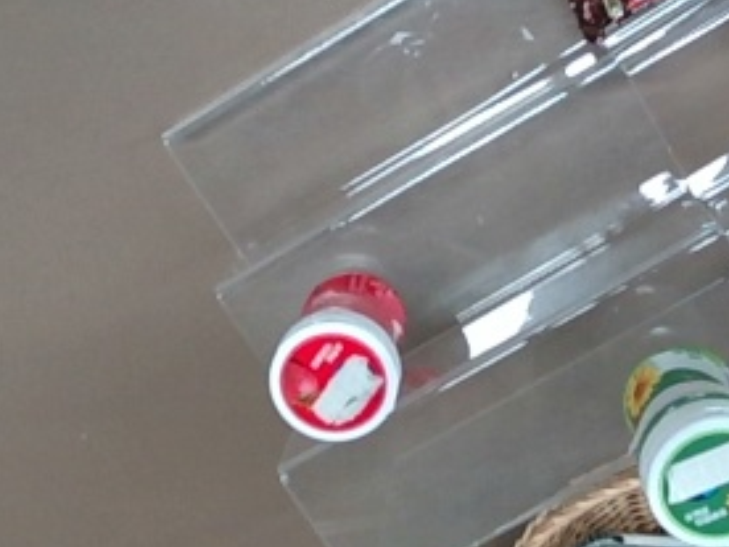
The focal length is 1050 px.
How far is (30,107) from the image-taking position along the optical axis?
580 millimetres

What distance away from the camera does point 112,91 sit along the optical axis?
0.573 m

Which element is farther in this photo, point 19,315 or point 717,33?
point 19,315

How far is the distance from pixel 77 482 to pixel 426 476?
0.779 feet

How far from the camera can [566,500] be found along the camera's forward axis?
568 mm

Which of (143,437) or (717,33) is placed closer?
(717,33)

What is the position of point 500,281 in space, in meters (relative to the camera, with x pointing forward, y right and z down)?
(0.574, 0.075, 0.004)

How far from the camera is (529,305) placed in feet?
1.854

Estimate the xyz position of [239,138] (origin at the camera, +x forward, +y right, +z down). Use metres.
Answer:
(0.569, -0.066, -0.072)

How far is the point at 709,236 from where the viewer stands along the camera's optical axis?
0.468 metres

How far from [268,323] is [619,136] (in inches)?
8.24

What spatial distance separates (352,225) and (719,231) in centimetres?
19.4

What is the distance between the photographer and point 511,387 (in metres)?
0.518

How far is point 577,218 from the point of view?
0.560 m

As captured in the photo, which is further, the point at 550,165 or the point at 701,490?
the point at 550,165

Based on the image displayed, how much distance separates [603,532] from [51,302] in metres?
0.331

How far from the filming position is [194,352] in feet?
2.004

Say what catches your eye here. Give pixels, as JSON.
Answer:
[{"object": "clear stepped stand", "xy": [703, 178]}]
